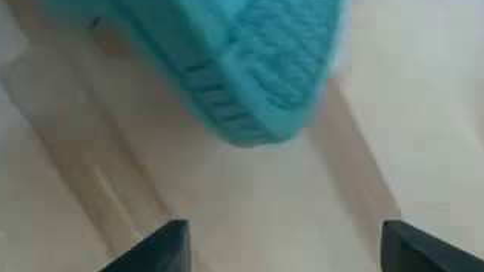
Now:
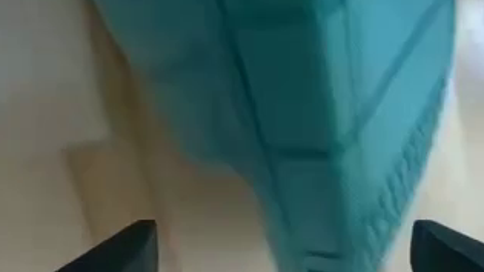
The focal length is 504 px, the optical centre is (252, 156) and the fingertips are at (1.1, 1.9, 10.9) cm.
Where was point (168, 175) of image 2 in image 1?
[89, 60]
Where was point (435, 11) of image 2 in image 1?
out of view
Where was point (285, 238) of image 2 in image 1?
[175, 79]
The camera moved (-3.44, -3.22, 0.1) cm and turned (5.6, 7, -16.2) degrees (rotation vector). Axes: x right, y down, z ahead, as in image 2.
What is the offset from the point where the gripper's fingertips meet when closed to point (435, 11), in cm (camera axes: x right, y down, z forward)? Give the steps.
In image 1: out of view, so can't triangulate
Estimated depth ≈ 13.4 cm
Right of the camera = (x − centre x) × depth / focal length = (435 − 252) × 13.4 / 504 = 4.9 cm
Down from the camera = (y − centre y) × depth / focal length = (11 − 156) × 13.4 / 504 = -3.9 cm
Offset = (right, down, depth) − fingertips = (4.9, -3.9, 13.4) − (1.1, 1.9, 10.9) = (3.8, -5.8, 2.5) cm
If I closed now, would that point be between the fingertips? no
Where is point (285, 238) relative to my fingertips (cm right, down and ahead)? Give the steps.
In image 1: (175, 79)
Lens distortion: small
Corrected for the turn = (175, 79) rotated by (-5.6, -7, 16.2) degrees = (131, 100)
Parallax in x = 131 − 285 = -154 px
Pixels from centre = 131 − 252 = -121 px
Depth = (focal length × move right − pixels from centre × move ahead) / parallax = (504 × (-3.44) − (-121) × 0.1) / (-154) = (-1733.76 − (-12.1)) / (-154) = -1721.66 / (-154) = 11.2 cm
Right of the camera = (x − centre x) × depth / focal length = (285 − 252) × 11.2 / 504 = 0.7 cm
Down from the camera = (y − centre y) × depth / focal length = (238 − 156) × 11.2 / 504 = 1.8 cm
Offset = (right, down, depth) − fingertips = (0.7, 1.8, 11.2) − (1.1, 1.9, 10.9) = (-0.4, -0.1, 0.3) cm
If I closed now, would that point be between the fingertips? yes
